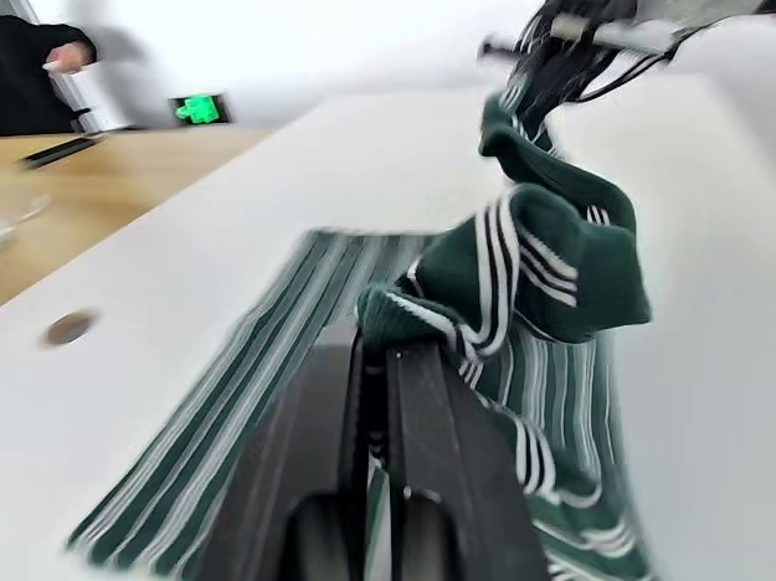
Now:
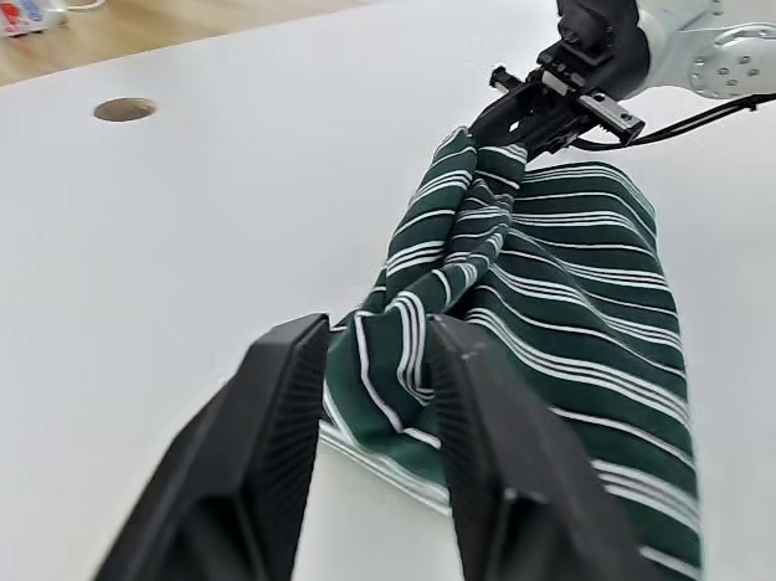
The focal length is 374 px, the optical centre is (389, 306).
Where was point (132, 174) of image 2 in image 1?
[76, 405]
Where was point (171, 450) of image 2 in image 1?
on the gripper
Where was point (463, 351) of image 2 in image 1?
on the gripper
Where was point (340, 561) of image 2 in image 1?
out of view
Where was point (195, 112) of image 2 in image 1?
[133, 308]
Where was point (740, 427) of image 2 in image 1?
[710, 534]
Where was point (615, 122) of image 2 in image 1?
moved
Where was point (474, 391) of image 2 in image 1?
on the gripper
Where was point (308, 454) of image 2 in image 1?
on the gripper
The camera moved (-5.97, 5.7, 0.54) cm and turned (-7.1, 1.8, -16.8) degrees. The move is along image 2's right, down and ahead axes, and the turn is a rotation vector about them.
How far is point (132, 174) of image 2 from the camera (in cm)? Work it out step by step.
In image 1: (76, 405)
Lens distortion: small
Without the rotation = (76, 405) rotated by (7.1, -1.8, 16.8) degrees = (50, 262)
Parallax in y = 262 - 174 = 88 px
Pixels from centre = 262 - 306 = -44 px
Depth = (focal length * move down - pixels from centre * move ahead) / parallax = (374 * 5.7 - (-44) * 0.54) / 88 = (2131.8 - (-23.76)) / 88 = 2155.56 / 88 = 24.5 cm
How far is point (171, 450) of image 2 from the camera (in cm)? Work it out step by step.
In image 1: it moves with the camera, so can't triangulate
Depth ≈ 5.8 cm
